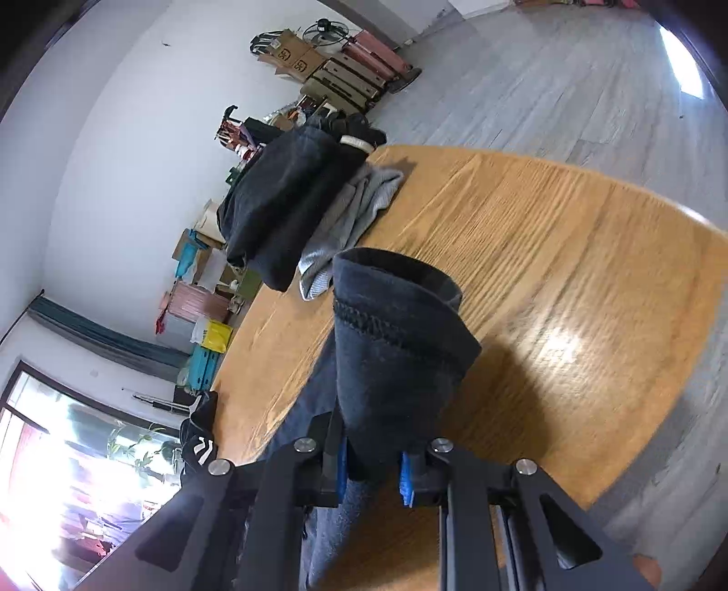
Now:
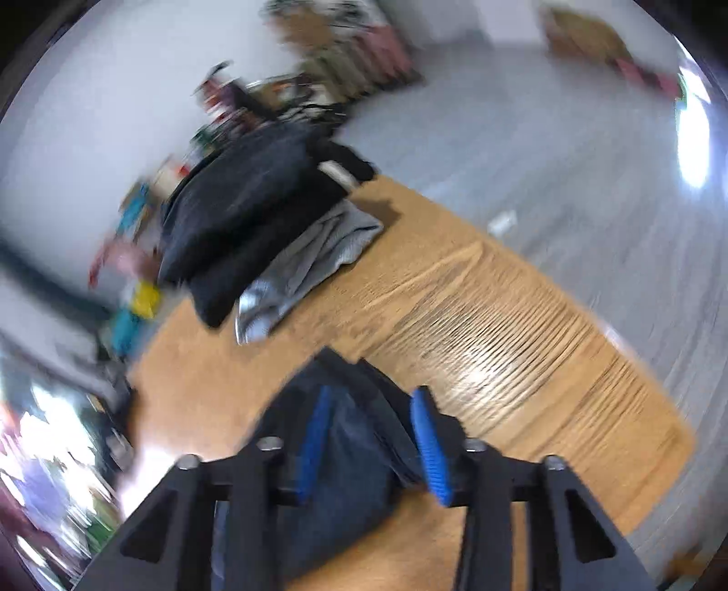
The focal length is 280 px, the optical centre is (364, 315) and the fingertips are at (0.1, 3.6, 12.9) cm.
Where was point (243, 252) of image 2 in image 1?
[295, 219]
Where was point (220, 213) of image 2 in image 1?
[271, 190]
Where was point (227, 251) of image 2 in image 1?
[281, 220]
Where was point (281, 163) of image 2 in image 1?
[310, 143]
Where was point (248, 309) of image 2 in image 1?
[309, 270]
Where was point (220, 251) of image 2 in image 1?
[276, 222]
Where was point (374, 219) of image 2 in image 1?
[395, 171]
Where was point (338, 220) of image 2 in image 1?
[366, 180]
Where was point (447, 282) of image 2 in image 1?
[460, 189]
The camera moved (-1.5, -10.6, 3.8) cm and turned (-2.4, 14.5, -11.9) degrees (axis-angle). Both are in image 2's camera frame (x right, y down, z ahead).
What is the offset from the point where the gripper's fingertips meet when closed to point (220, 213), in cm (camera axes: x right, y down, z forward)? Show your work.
Same point in image 1: (271, 190)
Lens distortion: too large to triangulate
Depth ≈ 26.6 cm
Right of the camera ≈ -16.0 cm
Down from the camera ≈ -11.3 cm
From the fingertips = (right, down, depth) − fingertips = (-16.0, -11.3, 26.6) − (0.1, 3.6, 12.9) = (-16.1, -14.9, 13.7) cm
Is that point where the fingertips would close? no
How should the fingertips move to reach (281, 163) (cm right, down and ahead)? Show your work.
Same point in image 1: (310, 143)
Lens distortion: too large to triangulate
Depth ≈ 26.5 cm
Right of the camera ≈ -9.1 cm
Down from the camera ≈ -16.7 cm
From the fingertips = (right, down, depth) − fingertips = (-9.1, -16.7, 26.5) − (0.1, 3.6, 12.9) = (-9.2, -20.3, 13.6) cm
Is that point where the fingertips would close? no
